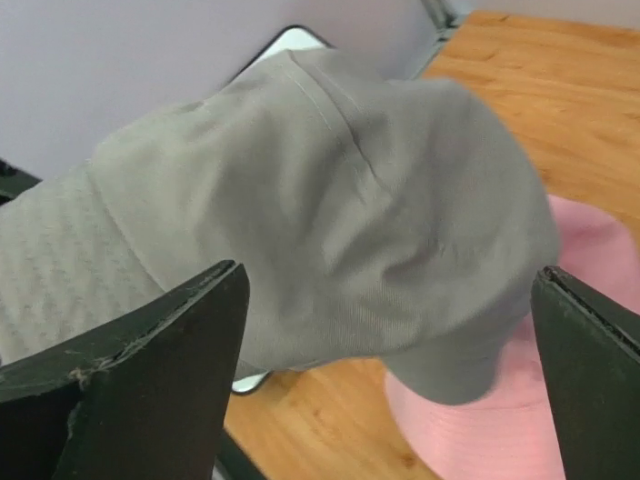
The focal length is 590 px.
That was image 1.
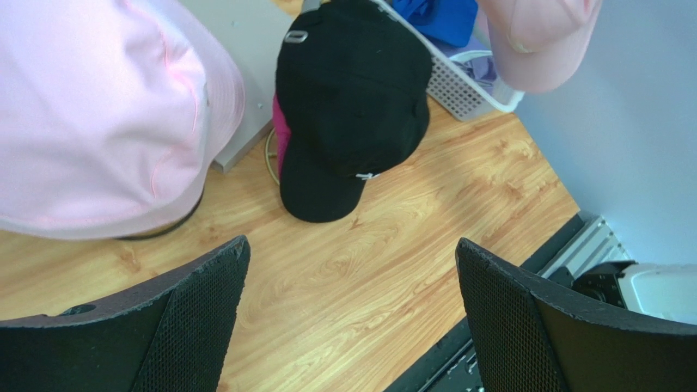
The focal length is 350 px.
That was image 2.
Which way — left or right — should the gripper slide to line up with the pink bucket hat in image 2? Left
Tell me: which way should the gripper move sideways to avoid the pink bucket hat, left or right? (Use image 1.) Left
